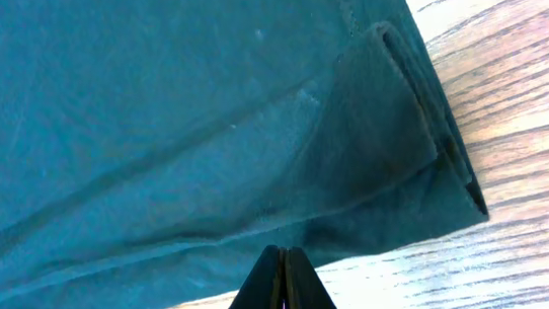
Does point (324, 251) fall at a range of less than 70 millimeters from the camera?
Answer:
No
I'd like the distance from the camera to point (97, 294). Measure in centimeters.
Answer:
Close to 21.3 centimeters.
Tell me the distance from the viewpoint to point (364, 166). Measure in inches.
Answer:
Looks like 5.5 inches.
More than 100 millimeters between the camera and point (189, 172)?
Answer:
Yes
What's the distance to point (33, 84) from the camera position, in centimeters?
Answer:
Approximately 19.0 centimeters.
